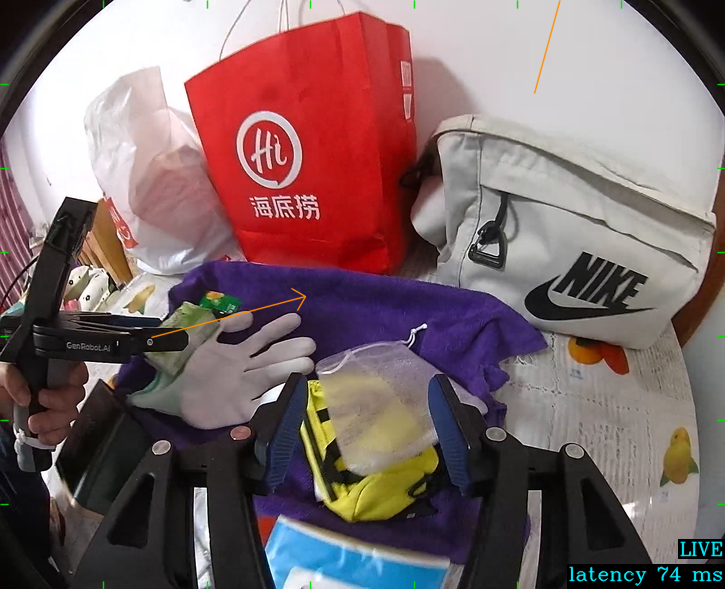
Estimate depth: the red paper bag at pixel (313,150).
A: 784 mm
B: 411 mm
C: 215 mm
C

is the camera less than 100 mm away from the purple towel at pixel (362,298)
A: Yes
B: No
B

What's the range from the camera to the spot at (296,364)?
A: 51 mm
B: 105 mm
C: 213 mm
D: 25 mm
C

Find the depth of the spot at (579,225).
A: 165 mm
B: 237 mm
A

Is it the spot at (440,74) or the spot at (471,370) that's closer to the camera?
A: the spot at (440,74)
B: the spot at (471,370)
B

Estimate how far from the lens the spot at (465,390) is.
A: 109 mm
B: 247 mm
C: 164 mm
C

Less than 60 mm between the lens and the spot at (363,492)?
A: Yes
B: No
B

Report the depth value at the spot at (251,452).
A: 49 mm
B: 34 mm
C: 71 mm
C

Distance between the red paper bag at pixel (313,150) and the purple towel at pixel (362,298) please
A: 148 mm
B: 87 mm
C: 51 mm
A

